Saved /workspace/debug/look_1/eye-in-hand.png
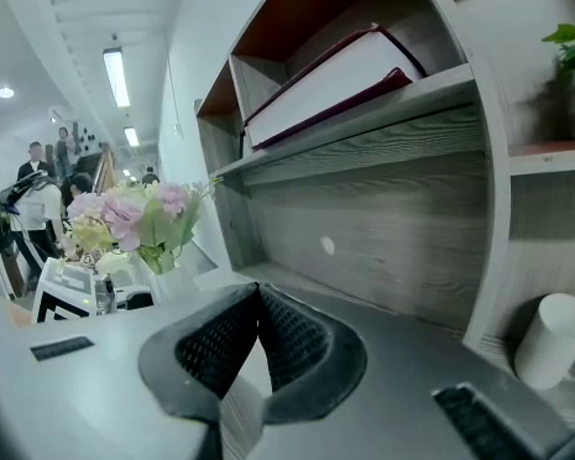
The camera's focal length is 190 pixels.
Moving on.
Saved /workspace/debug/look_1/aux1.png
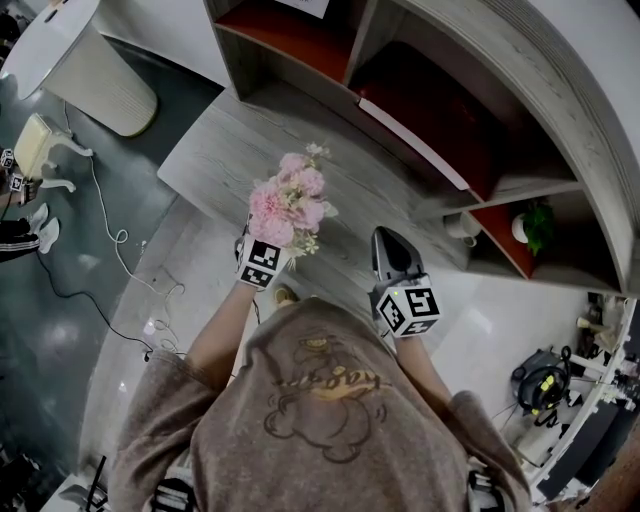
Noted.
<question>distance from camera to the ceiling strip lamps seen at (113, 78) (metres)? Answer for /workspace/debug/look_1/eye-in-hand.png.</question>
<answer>Approximately 1.018 m.</answer>
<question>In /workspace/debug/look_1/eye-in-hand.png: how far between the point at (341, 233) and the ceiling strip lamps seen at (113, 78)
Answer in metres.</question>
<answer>Approximately 2.526 m.</answer>
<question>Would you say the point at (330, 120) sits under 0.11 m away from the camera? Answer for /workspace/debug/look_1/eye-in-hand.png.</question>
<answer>No.</answer>
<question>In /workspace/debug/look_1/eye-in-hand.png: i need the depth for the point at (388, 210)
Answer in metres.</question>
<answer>Approximately 0.297 m.</answer>
